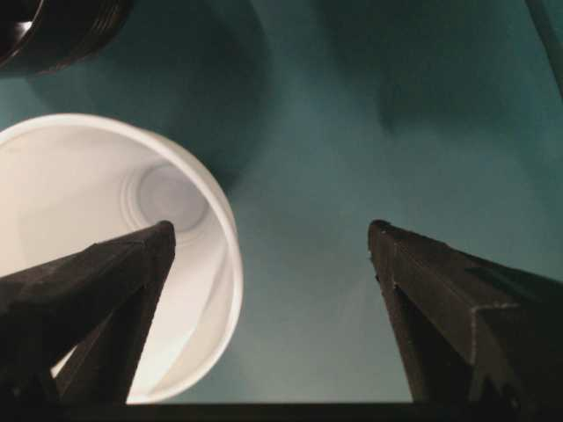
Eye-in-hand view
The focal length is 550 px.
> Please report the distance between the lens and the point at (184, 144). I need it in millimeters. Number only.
208
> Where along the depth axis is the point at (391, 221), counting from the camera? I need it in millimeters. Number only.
211
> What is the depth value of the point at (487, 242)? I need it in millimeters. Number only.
211
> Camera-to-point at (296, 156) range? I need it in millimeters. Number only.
206
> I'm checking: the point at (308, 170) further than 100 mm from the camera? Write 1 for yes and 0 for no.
1
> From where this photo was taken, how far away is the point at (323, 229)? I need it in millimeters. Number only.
214
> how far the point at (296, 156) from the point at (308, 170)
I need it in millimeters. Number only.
7
